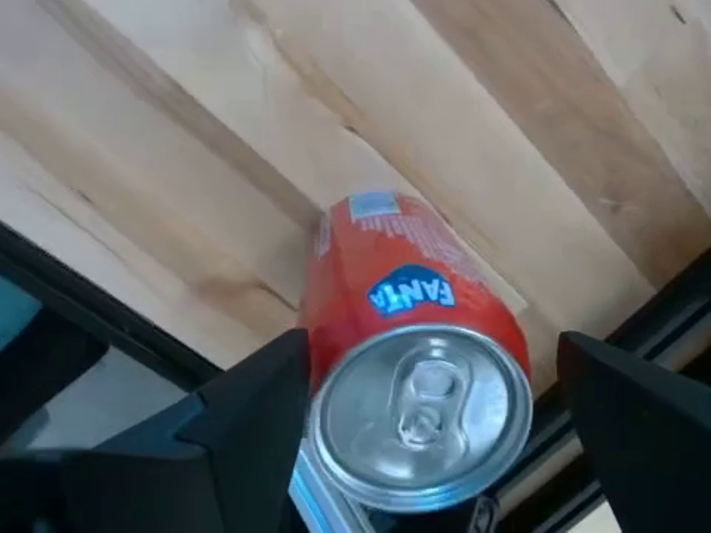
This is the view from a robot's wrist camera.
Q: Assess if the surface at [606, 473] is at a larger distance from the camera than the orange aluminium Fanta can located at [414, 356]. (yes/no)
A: No.
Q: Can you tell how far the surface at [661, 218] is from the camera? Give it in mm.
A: About 230 millimeters.
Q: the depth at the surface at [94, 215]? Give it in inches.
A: About 8.5 inches.
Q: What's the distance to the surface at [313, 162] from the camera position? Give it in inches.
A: About 8.3 inches.
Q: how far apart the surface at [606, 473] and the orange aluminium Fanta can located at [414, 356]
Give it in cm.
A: About 4.5 centimeters.
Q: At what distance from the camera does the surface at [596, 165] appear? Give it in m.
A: About 0.218 meters.
